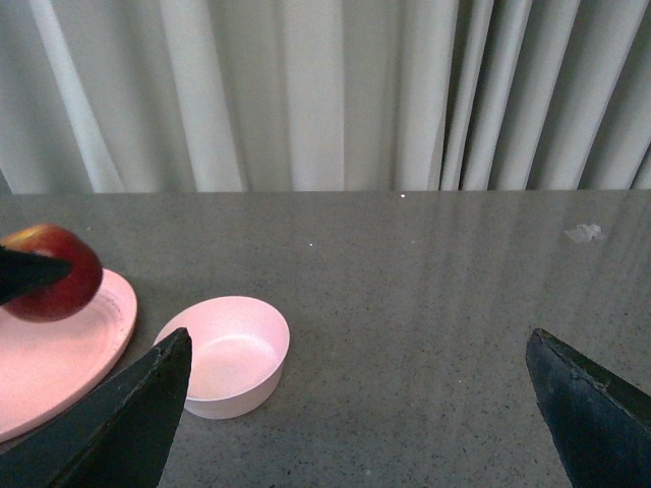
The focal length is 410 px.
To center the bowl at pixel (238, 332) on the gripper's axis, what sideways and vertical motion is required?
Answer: 9.9 cm to the left / 21.6 cm down.
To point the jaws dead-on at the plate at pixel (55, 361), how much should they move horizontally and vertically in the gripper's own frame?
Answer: 27.6 cm to the left / 22.6 cm down.
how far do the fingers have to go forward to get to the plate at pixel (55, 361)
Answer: 21.1 cm.
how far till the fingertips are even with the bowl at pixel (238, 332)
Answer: 24.3 cm.
